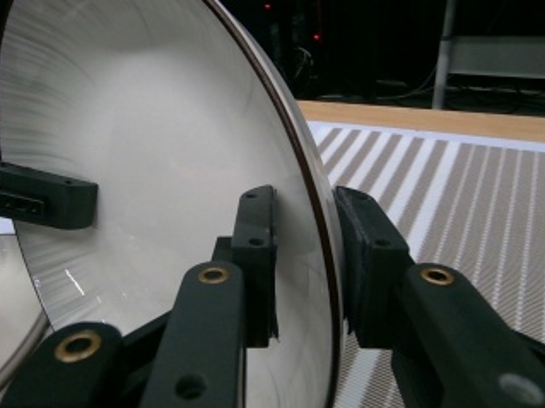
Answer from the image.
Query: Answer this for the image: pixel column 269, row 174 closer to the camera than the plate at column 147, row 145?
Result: yes
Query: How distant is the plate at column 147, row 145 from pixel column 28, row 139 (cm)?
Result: around 6.5 centimetres
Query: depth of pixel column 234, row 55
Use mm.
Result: around 99 millimetres
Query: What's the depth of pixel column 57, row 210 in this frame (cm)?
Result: around 16.1 centimetres
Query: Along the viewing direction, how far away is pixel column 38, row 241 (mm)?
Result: around 179 millimetres
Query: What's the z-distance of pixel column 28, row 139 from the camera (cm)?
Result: around 17.0 centimetres
